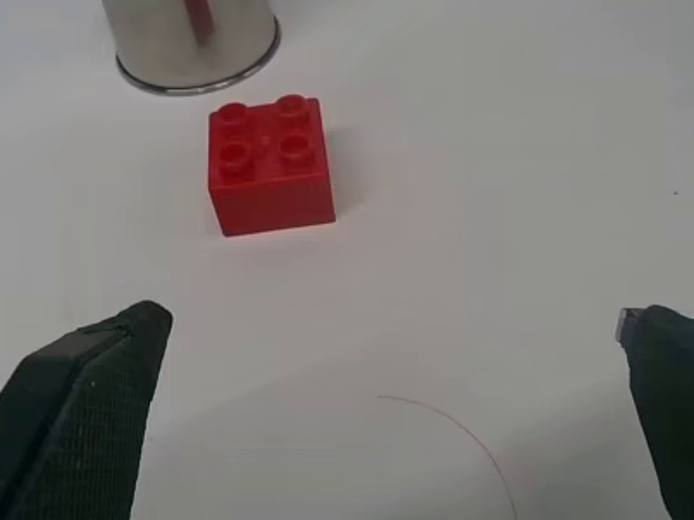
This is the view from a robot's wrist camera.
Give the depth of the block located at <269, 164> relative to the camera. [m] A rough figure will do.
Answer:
0.17
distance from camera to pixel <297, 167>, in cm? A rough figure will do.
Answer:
17
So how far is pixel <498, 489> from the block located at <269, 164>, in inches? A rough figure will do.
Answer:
4
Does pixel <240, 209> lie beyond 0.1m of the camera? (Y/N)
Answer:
Y
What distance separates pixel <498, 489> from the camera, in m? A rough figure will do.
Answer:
0.13
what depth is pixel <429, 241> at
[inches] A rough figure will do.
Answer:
7
